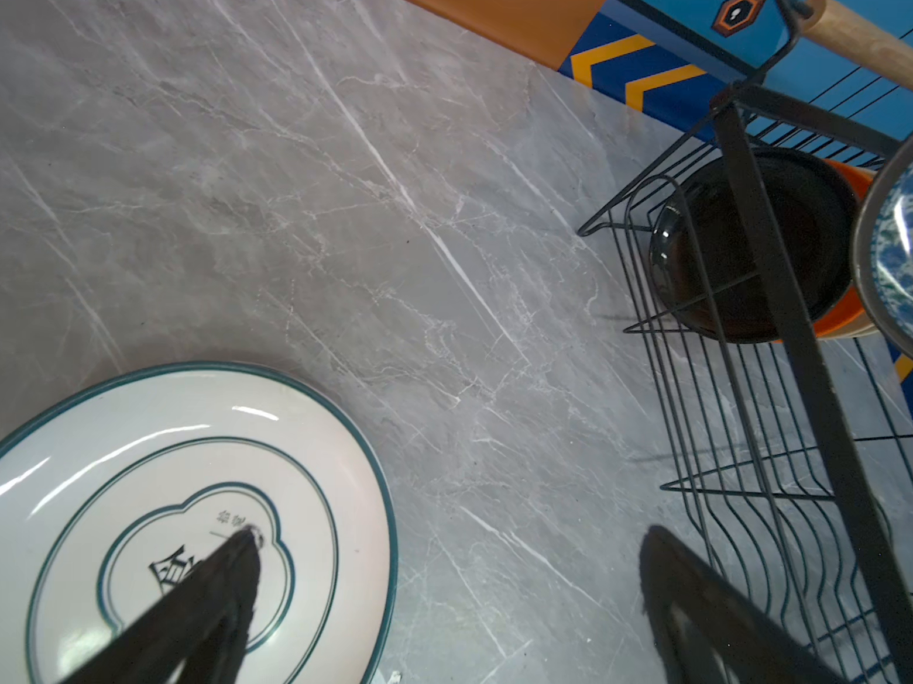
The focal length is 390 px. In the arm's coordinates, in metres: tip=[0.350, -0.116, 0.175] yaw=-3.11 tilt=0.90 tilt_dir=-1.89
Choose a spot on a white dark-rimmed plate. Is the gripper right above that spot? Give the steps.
White dark-rimmed plate: pixel (190, 451)
Where the gripper would land: (349, 518)
Error right in the picture ≈ -0.077 m
Error up in the picture ≈ 0.030 m
Picture right, in the arm's axes = (cos(yaw), sin(yaw)) = (cos(-3.11), sin(-3.11)) = (-1.000, -0.032)
Picture up, in the arm's axes = (-sin(yaw), cos(yaw)) = (0.032, -1.000)
Move = error right · picture right + error up · picture up = -0.077 · (-1.000, -0.032) + 0.030 · (0.032, -1.000) = (0.078, -0.028) m
Goal = tip + move = (0.350, -0.116) + (0.078, -0.028) = (0.428, -0.144) m
Length of the move = √(0.078² + (-0.028)²) = 0.083 m
Lined up (within 0.02 m)? 0.083 ≥ 0.02, so no
